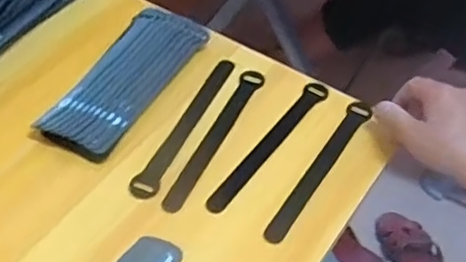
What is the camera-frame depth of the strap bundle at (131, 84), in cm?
60.6
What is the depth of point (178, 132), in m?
0.590
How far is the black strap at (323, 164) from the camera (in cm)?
57.9
